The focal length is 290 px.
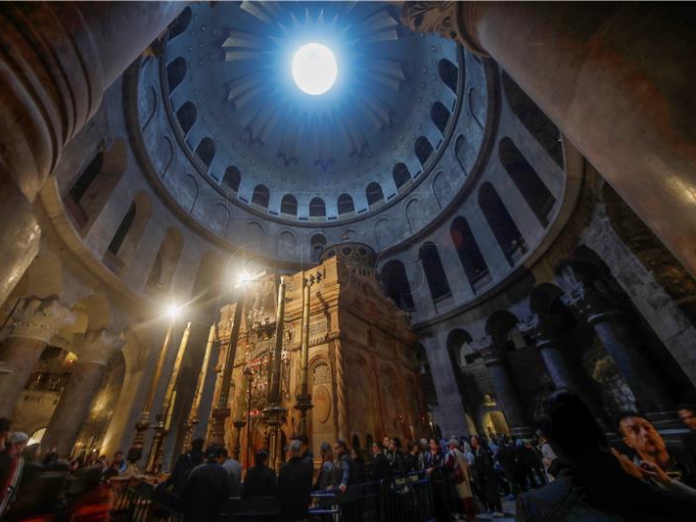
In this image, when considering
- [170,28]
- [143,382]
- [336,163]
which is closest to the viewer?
[143,382]

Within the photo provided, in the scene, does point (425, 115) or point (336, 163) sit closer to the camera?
point (425, 115)

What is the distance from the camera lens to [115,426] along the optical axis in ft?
35.8

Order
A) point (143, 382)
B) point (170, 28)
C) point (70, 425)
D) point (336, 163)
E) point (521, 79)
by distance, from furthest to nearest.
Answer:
point (336, 163) > point (170, 28) > point (143, 382) > point (70, 425) > point (521, 79)

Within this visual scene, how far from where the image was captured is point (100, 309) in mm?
10392

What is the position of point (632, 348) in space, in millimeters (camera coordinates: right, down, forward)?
(7770, 2391, 8518)

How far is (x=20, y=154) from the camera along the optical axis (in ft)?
4.45

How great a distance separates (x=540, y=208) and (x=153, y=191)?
17.2 m

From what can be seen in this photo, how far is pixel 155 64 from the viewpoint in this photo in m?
13.2

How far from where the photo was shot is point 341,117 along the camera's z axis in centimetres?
2366

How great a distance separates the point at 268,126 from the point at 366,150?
25.5ft

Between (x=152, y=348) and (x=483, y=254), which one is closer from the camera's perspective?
(x=152, y=348)

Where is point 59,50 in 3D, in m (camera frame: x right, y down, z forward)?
(-1.56, -1.13, 1.50)

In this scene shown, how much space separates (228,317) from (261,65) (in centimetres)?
1925

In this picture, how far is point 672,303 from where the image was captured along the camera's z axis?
6.84 m

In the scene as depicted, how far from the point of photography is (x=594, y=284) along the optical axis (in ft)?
33.9

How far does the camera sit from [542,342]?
11.2m

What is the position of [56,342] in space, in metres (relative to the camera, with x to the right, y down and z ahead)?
(-11.92, 3.31, 11.34)

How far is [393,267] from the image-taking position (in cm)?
1930

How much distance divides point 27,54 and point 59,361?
20759 millimetres

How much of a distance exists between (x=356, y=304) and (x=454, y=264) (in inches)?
344

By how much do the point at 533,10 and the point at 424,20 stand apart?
376 centimetres

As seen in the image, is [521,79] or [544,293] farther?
[544,293]
